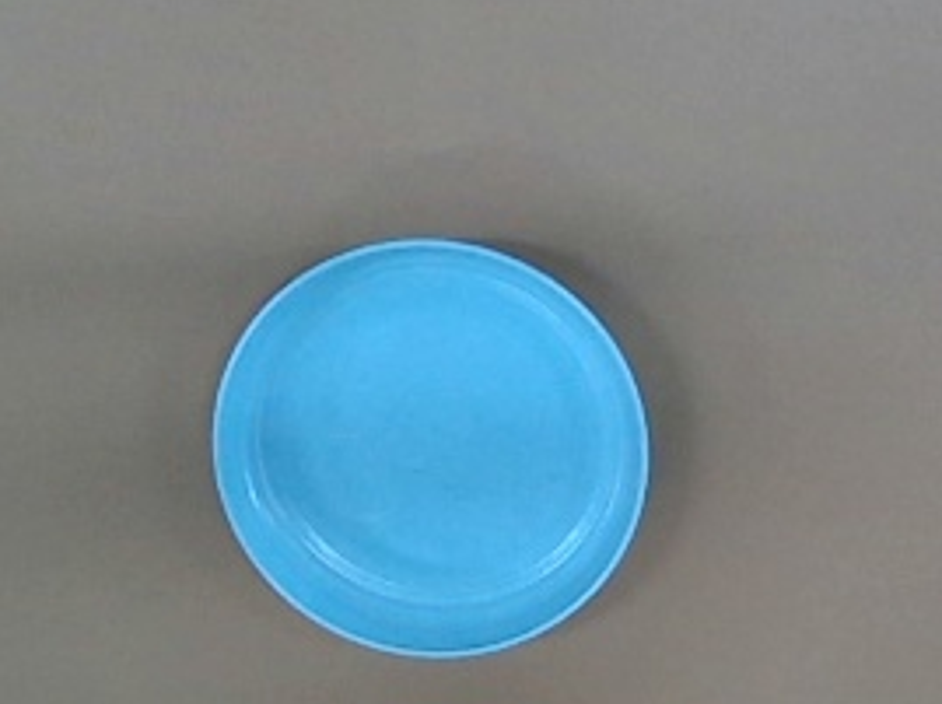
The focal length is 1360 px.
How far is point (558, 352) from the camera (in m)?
0.624
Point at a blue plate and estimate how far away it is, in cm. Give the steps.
Pixel: (428, 415)
Endpoints: (215, 450), (646, 450)
Size in pixels = 646 - 215 = 431 px
Actual size: about 19.6 cm
Depth = focal length * actual size / size in pixels = 1360 * 19.6 / 431 = 61.8 cm
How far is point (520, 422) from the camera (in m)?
0.632
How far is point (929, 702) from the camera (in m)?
0.656
